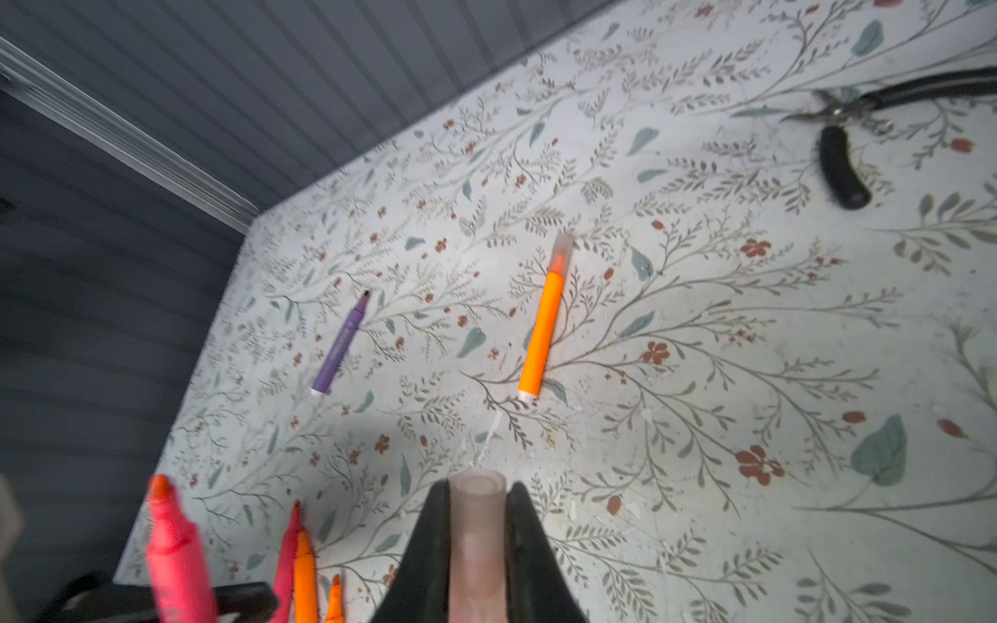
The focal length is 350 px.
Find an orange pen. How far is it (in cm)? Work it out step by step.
Pixel: (541, 328)
Edge pixels: (526, 399), (567, 234)
Apparent size = √((567 − 526)² + (399 − 234)²) = 170 px
Real size ≈ 13.5 cm
Distance = focal length × real size / apparent size = 350 × 13.5 / 170 = 27.8 cm
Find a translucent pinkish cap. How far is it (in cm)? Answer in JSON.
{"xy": [478, 528], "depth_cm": 7.9}
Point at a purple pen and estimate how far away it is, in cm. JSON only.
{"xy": [340, 346], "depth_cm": 39.8}
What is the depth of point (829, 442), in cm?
17.6
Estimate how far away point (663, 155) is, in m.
0.290
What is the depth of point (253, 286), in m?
0.600
